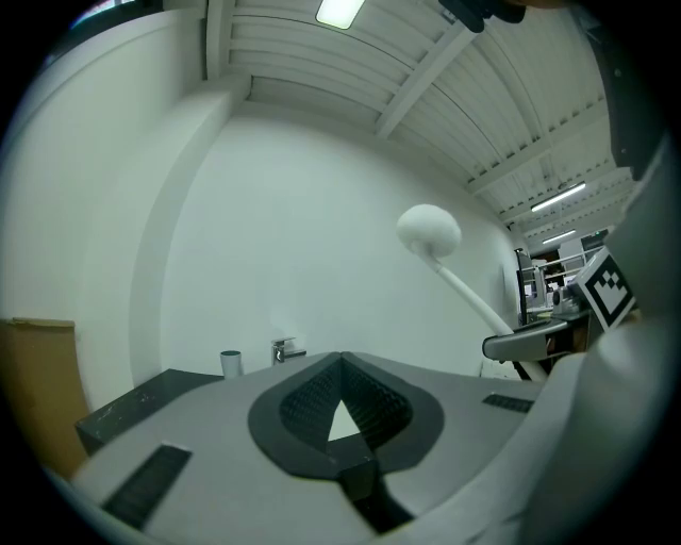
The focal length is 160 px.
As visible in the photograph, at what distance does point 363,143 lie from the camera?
1243 mm

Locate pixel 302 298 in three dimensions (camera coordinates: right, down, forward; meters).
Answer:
(-0.192, 0.130, 0.788)

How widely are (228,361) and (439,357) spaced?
1.413m

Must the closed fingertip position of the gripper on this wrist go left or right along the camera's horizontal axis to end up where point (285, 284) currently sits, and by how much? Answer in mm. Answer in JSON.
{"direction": "left", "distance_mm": 281}

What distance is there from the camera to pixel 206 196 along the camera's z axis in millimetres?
678

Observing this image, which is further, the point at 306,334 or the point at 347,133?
the point at 347,133

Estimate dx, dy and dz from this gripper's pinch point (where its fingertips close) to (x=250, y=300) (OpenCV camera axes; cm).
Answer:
(-43.1, 7.8, 58.0)

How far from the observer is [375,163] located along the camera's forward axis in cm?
122.5

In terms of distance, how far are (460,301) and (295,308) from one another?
1.475 meters

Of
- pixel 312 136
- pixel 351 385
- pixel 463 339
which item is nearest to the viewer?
pixel 351 385

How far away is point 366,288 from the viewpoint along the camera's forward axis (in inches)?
36.97

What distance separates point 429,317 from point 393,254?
562mm

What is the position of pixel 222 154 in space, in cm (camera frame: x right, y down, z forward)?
(-74.6, -74.7, 74.3)

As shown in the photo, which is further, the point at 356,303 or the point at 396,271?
the point at 396,271

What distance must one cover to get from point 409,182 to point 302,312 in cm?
148.5

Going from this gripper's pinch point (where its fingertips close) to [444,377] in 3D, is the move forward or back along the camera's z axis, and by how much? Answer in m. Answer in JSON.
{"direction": "back", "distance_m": 0.048}

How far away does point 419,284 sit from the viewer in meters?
1.125

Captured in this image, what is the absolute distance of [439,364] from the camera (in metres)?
1.078

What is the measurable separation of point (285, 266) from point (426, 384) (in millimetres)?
797

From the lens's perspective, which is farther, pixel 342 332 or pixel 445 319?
pixel 445 319

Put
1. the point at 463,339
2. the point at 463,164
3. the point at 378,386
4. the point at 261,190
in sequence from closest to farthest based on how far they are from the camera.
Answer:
the point at 378,386, the point at 261,190, the point at 463,339, the point at 463,164

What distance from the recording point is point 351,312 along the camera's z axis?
87.4 cm

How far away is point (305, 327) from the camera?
765 mm

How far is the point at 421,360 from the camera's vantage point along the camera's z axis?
1010mm

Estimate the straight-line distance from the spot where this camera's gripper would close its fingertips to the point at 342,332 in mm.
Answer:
768

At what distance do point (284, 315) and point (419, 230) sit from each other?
2.286 ft

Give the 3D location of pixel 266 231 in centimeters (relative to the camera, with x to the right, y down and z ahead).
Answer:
(-38.7, -21.5, 78.0)
